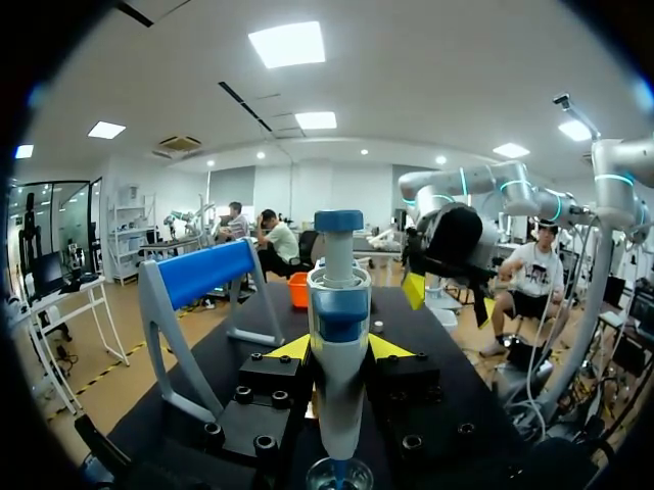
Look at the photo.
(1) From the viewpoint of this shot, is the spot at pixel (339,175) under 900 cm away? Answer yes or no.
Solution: yes
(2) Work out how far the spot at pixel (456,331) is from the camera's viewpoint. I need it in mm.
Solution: I'd estimate 1892 mm.
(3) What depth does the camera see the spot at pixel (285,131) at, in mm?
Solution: It's about 3350 mm away.
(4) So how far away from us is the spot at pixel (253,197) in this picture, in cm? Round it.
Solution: About 555 cm.
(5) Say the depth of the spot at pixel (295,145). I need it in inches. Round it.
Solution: Looks like 155 in.
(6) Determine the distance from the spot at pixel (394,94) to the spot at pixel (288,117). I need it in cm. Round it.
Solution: Looks like 164 cm.
